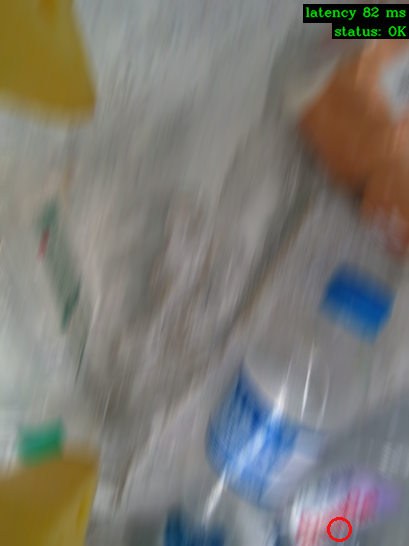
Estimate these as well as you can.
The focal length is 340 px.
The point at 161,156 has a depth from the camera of 155 mm.
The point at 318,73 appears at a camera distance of 102 mm.
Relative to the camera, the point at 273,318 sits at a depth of 193 mm.
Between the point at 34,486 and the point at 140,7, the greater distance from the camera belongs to the point at 140,7.
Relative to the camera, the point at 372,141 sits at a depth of 107 mm.
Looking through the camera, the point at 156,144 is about 153 mm away.
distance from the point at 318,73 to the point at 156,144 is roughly 76 mm
